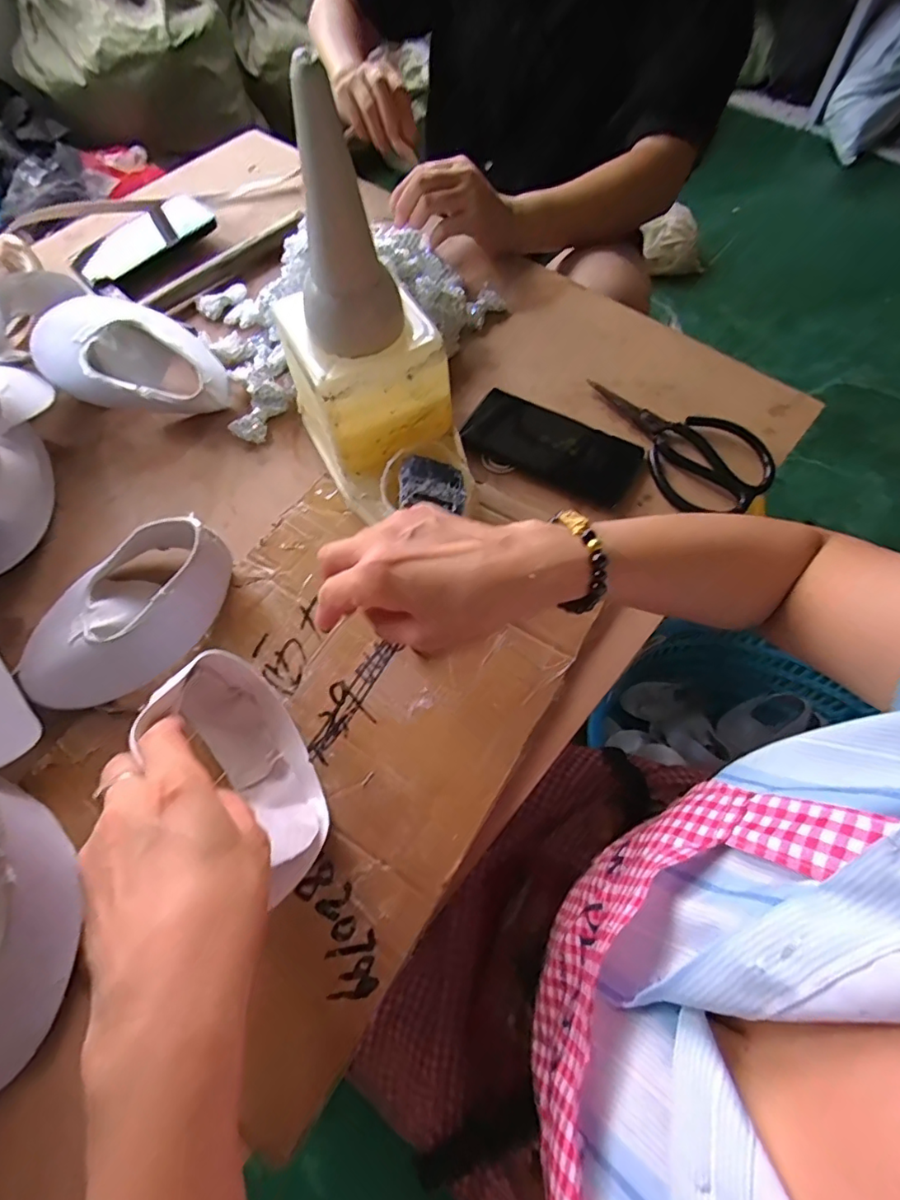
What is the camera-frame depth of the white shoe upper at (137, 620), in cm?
39.2
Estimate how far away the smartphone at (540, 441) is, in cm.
48.0
